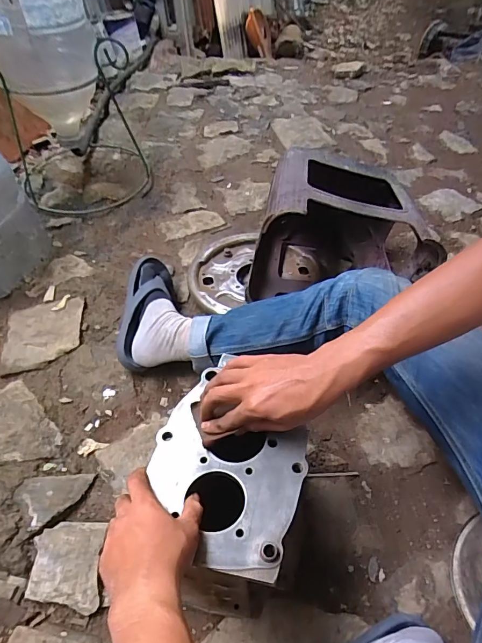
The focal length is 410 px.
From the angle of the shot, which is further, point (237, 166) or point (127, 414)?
point (237, 166)

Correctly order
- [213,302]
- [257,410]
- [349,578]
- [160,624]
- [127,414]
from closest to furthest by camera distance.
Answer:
[160,624] < [257,410] < [349,578] < [127,414] < [213,302]

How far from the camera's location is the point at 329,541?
60.6cm

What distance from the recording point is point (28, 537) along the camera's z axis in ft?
2.053

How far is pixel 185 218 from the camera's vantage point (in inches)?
45.95

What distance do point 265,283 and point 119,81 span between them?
121.3 centimetres

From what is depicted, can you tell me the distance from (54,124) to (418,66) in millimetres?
1513

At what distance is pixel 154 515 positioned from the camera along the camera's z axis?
0.369m

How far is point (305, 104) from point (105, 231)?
972 mm

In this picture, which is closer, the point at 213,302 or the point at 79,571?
the point at 79,571

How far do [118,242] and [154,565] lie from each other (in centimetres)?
91.6

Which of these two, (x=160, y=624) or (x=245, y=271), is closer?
(x=160, y=624)

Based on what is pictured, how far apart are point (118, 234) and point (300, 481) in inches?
34.88

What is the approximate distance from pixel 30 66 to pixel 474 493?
1.253 m

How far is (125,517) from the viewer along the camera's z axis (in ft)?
1.222

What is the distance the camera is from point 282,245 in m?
1.009

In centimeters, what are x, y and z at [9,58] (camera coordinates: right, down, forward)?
(-50.3, -57.3, 103.4)

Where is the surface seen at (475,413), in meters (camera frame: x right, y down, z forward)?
(0.299, 0.118, 0.494)

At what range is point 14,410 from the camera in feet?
2.474

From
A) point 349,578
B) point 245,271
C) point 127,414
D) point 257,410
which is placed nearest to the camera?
point 257,410

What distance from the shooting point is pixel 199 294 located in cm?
91.0

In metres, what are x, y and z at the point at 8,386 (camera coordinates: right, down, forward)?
(-0.429, 0.126, 0.810)

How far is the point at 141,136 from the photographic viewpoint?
4.933ft
